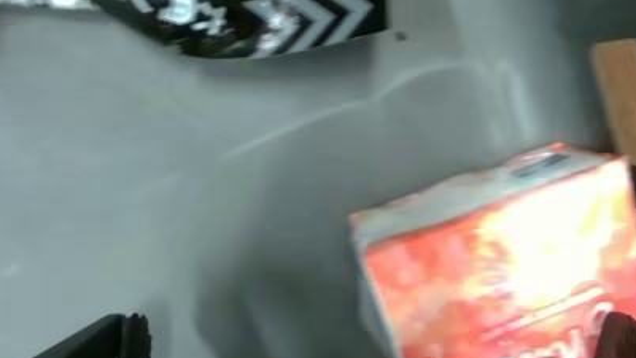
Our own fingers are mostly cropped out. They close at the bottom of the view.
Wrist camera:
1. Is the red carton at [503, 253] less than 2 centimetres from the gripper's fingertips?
No
